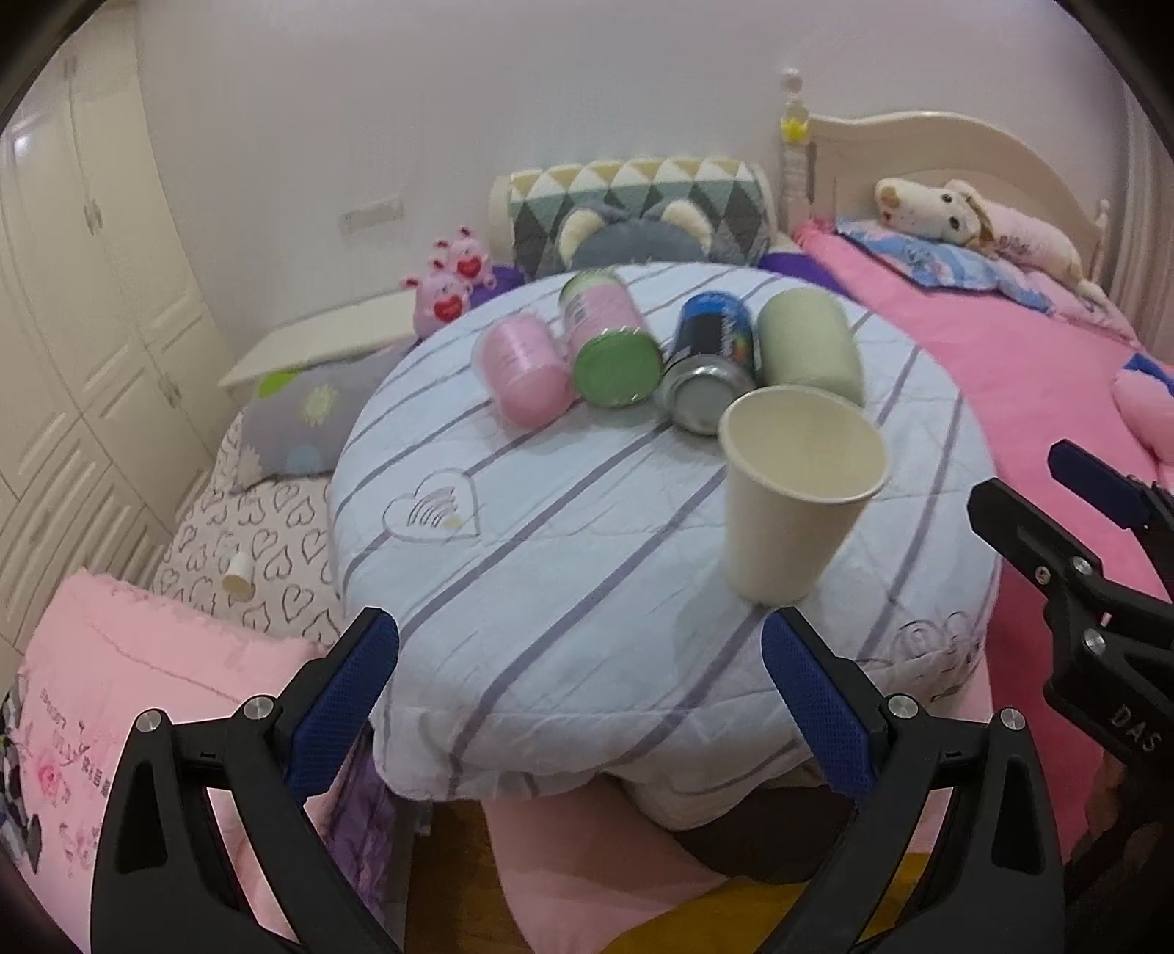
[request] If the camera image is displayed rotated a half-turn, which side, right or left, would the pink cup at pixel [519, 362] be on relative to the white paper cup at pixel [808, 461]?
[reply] right
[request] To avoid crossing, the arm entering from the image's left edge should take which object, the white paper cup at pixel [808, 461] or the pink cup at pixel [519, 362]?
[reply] the pink cup
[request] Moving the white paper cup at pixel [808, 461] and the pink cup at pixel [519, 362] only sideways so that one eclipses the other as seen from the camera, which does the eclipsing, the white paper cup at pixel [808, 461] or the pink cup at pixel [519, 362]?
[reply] the white paper cup
